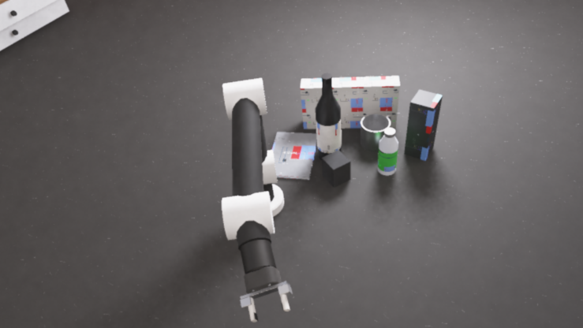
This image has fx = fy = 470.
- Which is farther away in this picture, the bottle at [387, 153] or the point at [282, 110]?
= point at [282, 110]
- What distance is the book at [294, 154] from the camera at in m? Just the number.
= 1.5
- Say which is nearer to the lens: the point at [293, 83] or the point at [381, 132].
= point at [381, 132]
